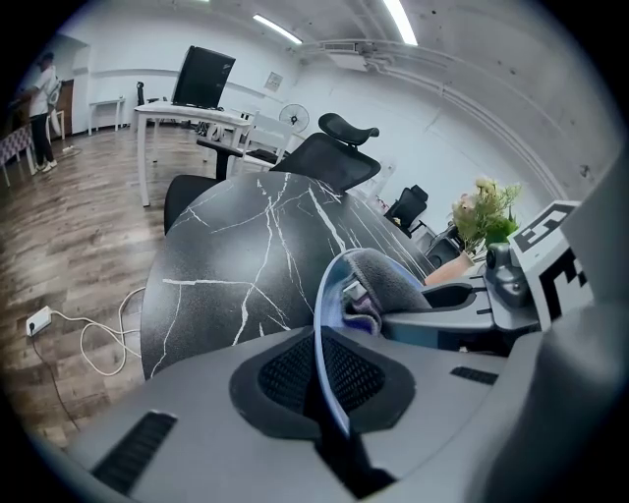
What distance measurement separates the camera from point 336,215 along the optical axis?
33.0 centimetres

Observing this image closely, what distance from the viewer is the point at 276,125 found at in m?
0.990

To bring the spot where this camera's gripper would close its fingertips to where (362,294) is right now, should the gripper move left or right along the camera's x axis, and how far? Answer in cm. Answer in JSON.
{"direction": "right", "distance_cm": 3.7}

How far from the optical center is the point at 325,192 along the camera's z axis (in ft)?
1.385

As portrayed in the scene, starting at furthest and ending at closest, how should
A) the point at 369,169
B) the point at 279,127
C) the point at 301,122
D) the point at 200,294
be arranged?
the point at 301,122
the point at 279,127
the point at 369,169
the point at 200,294

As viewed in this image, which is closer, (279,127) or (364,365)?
(364,365)

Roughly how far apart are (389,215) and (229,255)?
104.47 inches

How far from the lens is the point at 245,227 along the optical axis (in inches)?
6.50

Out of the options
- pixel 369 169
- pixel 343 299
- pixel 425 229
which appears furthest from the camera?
pixel 425 229

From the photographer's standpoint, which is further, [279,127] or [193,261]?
[279,127]

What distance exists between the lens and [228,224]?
15.5 cm

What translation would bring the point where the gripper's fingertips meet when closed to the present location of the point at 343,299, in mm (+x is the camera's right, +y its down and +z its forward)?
(22, -6, 37)

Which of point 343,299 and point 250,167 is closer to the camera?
point 343,299

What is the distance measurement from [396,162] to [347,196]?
2685mm

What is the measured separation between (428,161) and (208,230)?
3.171 metres

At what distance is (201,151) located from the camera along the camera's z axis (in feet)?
6.114

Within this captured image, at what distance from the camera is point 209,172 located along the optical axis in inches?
61.81

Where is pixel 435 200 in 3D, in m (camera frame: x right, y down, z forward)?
(2.081, -0.904, 2.027)

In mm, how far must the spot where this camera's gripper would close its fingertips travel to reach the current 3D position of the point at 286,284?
53

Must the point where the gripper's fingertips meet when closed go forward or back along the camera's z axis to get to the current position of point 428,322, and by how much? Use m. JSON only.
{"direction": "back", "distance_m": 0.020}

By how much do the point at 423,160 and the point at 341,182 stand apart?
2579mm

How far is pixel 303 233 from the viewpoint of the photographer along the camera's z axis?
0.703 ft

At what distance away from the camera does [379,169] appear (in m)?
0.591

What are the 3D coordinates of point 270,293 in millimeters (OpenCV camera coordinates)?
(-39, 36, 127)

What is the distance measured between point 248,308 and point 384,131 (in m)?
3.508

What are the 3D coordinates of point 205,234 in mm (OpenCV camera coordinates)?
(-110, -20, 131)

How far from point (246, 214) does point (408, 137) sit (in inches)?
129.86
